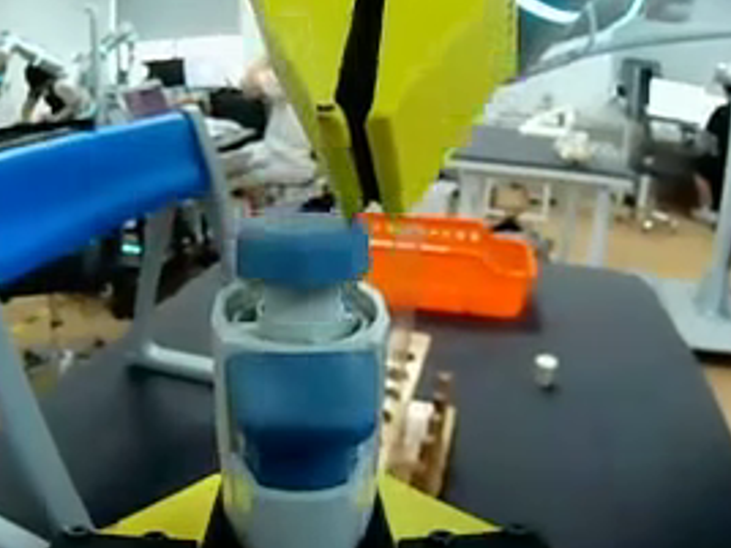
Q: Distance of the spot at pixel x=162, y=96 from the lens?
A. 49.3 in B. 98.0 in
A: B
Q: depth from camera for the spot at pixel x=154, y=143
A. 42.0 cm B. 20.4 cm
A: A
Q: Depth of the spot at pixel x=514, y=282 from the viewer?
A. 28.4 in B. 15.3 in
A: A
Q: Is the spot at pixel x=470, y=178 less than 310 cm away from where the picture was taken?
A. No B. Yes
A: B
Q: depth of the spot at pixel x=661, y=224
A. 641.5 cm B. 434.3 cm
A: B
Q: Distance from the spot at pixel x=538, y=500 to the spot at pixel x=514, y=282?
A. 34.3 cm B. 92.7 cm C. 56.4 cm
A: A
